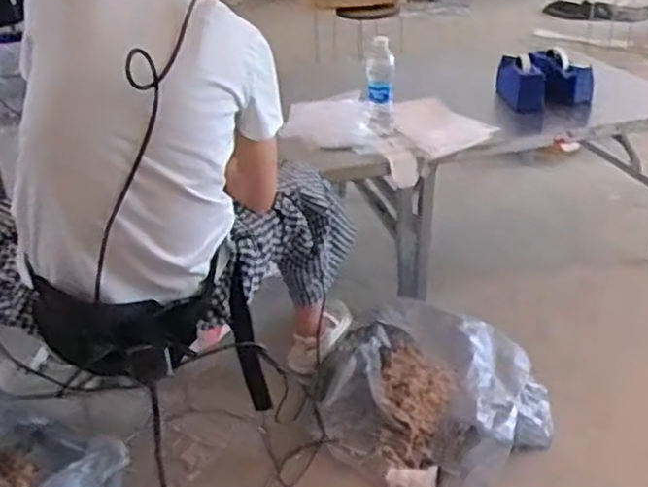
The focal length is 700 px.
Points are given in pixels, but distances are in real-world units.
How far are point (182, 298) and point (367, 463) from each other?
1.974 ft

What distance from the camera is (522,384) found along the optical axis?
140.1 centimetres

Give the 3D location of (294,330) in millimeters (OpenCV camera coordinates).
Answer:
(-64, 193, 1558)

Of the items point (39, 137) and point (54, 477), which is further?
point (54, 477)

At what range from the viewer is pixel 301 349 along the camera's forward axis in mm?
1582

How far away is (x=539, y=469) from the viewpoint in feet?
4.42

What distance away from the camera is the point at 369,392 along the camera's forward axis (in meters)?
1.47

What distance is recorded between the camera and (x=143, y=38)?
905 millimetres

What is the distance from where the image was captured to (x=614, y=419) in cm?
142.2

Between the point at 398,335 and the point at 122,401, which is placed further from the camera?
the point at 398,335

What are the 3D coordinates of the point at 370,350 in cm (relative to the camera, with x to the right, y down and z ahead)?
(10.0, 22.9, 151.7)

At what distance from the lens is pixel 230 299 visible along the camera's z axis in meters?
1.08

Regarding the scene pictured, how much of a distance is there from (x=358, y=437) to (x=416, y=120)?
722 mm

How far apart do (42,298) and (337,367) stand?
675 millimetres

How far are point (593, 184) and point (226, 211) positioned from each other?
1.67 m

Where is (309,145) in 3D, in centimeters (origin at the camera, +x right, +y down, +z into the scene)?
(-3.4, -22.7, 161.7)

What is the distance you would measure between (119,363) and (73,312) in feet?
0.35

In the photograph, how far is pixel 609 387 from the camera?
4.935 feet

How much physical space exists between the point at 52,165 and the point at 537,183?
1.70 m

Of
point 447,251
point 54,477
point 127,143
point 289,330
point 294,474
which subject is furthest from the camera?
point 447,251

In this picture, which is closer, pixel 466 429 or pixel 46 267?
pixel 46 267

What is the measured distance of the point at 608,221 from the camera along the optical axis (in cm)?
228.7

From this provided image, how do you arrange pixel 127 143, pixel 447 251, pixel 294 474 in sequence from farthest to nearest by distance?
pixel 447 251 → pixel 294 474 → pixel 127 143
